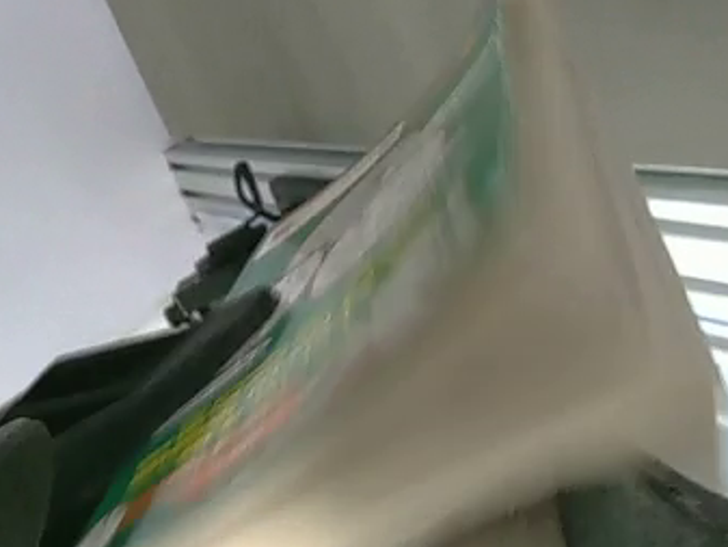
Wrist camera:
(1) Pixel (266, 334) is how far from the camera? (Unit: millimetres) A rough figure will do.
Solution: 203 millimetres.
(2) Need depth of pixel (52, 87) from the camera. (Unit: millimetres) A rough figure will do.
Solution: 773 millimetres.
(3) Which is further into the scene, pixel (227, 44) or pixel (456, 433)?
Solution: Pixel (227, 44).
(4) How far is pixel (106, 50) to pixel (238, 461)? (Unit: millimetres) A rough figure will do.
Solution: 737 millimetres.
